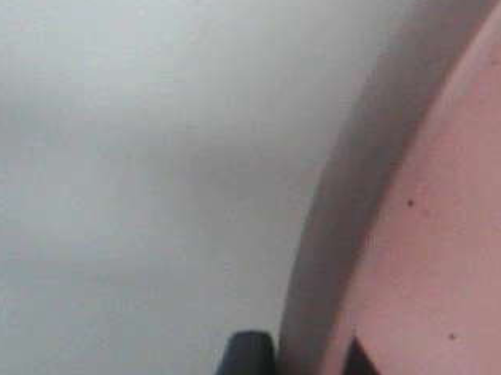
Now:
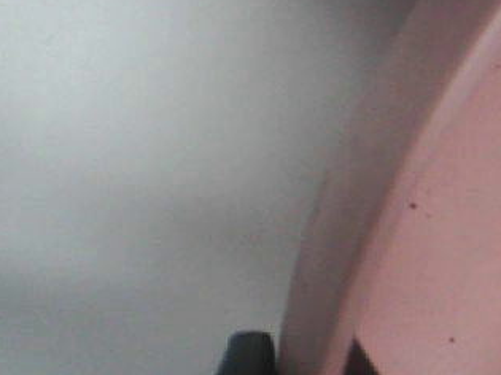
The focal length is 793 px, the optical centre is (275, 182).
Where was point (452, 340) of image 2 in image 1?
moved
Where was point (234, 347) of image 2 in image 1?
on the gripper
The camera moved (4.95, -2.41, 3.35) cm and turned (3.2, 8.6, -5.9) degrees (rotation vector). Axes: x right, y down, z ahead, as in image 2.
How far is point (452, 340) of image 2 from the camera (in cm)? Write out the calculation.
Match in image 1: it moved, so can't triangulate
Depth ~ 13.4 cm
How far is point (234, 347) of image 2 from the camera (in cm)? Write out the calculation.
Match in image 1: it moves with the camera, so can't triangulate
Depth ~ 11.1 cm
